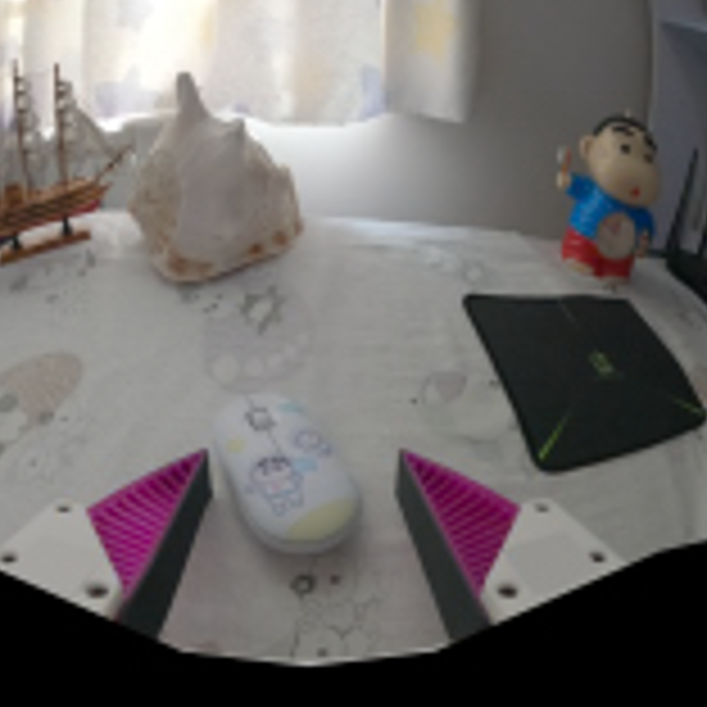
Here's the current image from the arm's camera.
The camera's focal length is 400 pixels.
As for point (24, 246) and point (129, 564), the farther away is point (24, 246).
Depth comparison of point (61, 174) and point (246, 382): the farther is point (61, 174).
Seen from the camera, point (251, 455) lies at a depth of 7.6 in.
The distance between the camera and point (369, 537) comes out to 7.5 in.
Point (115, 419) lies at roughly 8.6 in from the camera.
